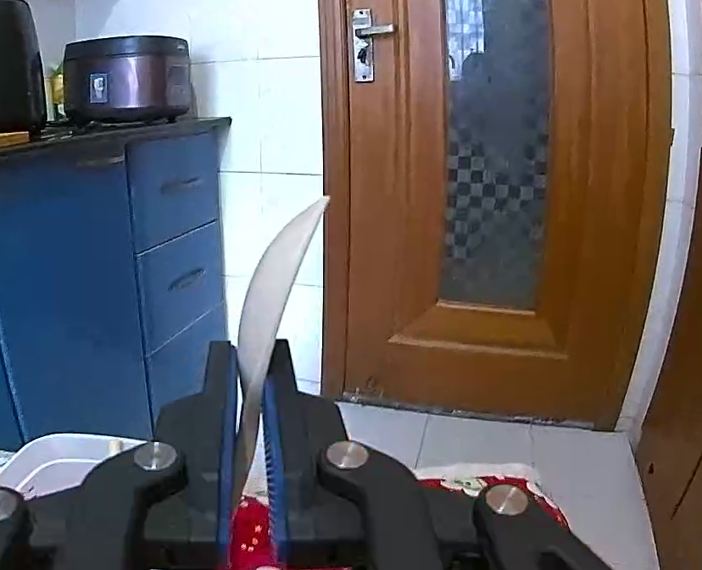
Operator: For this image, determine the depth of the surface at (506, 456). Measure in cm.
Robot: approx. 124.9 cm
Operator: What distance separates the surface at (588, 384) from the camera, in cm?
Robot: approx. 128.4 cm
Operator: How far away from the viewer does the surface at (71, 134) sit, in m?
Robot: approx. 0.783 m
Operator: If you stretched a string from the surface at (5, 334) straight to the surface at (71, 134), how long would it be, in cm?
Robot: approx. 36.9 cm
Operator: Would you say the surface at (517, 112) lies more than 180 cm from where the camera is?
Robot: no
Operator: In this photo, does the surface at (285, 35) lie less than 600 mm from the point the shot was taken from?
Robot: no
